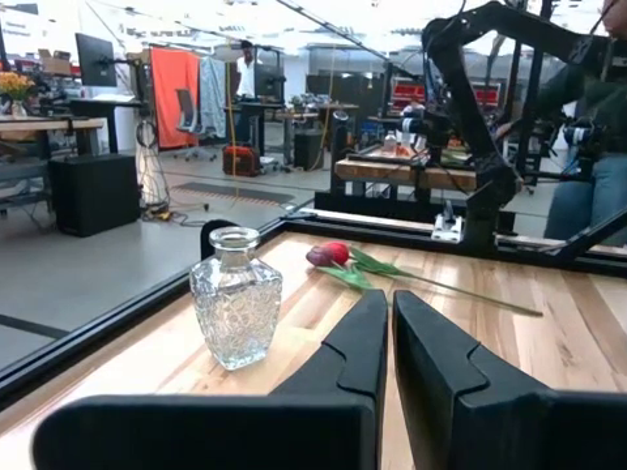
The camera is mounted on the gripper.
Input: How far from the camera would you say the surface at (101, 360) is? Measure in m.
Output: 0.422 m
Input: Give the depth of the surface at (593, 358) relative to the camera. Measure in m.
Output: 0.428 m
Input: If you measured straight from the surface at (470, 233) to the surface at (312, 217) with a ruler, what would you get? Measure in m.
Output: 0.321 m
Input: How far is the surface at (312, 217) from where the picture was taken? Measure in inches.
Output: 34.7 in
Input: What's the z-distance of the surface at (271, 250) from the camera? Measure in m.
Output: 0.734 m
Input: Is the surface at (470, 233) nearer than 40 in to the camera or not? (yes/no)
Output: Yes
